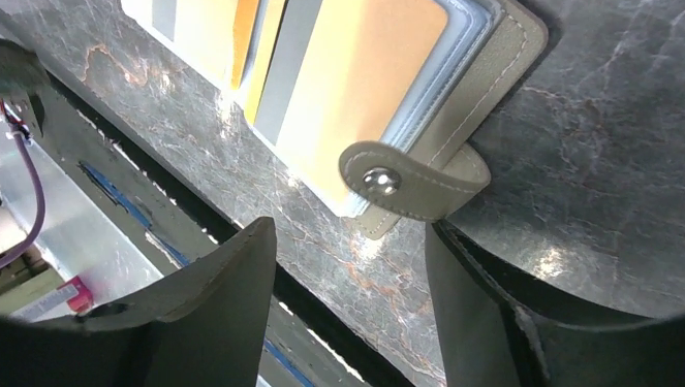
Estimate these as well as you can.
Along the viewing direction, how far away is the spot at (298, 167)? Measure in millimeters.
Approximately 178 mm
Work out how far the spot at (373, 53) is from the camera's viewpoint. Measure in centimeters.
Approximately 12.8 cm
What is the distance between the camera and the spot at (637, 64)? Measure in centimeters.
Approximately 9.3 cm
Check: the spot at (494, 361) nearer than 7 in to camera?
Yes
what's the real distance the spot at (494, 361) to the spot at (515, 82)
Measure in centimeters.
Approximately 6.8 cm
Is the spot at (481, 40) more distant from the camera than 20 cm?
No
